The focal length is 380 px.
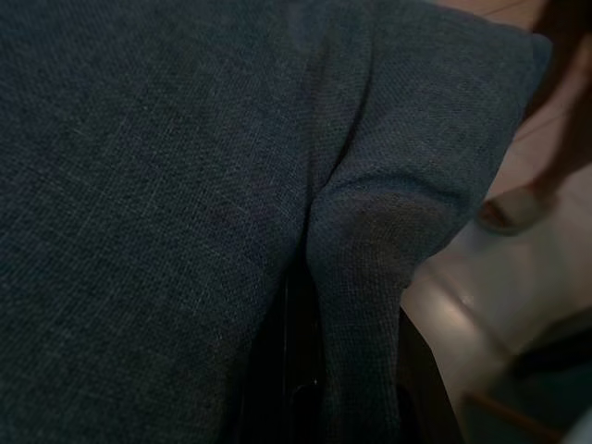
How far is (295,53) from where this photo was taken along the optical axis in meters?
0.098

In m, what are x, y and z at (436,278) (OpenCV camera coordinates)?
(0.306, 0.135, 0.818)

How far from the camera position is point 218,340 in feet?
0.223

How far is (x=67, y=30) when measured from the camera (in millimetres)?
74

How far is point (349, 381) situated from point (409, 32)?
0.314ft

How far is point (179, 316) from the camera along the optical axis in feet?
0.215

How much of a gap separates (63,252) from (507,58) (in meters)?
0.118

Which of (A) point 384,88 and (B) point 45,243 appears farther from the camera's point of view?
(A) point 384,88

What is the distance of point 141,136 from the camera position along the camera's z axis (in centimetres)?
7.3

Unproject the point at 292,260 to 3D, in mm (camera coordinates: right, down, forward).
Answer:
(-1, 9, 80)

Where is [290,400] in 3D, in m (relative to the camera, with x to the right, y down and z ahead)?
(-0.001, 0.029, 0.058)

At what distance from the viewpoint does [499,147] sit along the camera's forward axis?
0.097 meters

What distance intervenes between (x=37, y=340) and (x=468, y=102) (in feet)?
0.340

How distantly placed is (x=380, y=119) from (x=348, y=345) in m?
0.055

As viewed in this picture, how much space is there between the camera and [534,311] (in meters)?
0.800

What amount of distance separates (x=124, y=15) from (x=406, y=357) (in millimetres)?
88

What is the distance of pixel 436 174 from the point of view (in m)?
0.082

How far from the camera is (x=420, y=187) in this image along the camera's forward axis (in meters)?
0.082

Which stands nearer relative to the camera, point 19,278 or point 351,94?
point 19,278

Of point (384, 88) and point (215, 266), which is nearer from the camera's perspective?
point (215, 266)

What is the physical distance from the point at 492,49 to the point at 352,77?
0.139 feet
